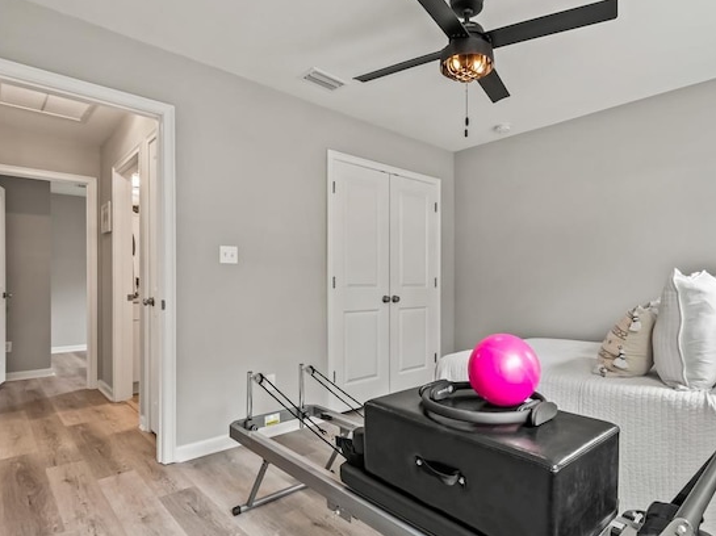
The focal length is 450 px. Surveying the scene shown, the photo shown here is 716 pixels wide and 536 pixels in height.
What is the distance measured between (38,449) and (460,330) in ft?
11.5

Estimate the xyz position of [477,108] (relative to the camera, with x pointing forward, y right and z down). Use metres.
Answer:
(3.46, 0.93, -1.23)

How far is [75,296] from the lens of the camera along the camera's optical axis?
23.3 ft

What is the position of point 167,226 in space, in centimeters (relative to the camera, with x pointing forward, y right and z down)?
(271, -113, -24)

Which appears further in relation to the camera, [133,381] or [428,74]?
[133,381]

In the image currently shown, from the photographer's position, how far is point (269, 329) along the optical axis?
10.3 ft

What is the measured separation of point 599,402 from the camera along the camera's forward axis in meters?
1.98

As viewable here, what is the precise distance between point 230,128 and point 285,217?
692mm

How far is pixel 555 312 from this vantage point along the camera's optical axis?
3.75m

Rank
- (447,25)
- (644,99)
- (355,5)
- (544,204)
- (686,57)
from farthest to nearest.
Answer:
(544,204), (644,99), (686,57), (355,5), (447,25)

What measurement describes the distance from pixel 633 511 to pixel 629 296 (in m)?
2.71

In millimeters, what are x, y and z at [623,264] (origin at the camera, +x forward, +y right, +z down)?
(3352, 2028, -25)

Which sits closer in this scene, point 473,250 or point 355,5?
point 355,5

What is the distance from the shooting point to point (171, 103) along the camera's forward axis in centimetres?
275

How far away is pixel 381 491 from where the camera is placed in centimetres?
109

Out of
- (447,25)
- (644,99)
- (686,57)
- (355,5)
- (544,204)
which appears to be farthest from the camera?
(544,204)

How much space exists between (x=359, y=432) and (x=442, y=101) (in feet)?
9.12

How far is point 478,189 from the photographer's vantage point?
4.39 meters

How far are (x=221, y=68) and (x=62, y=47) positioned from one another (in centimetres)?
87

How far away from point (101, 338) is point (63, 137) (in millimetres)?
1941

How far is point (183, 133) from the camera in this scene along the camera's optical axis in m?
2.80

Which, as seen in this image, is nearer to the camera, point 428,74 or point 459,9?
point 459,9

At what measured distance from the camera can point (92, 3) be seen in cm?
229
